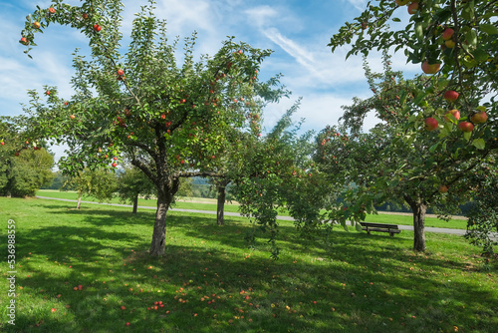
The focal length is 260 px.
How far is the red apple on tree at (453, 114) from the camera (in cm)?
181.2
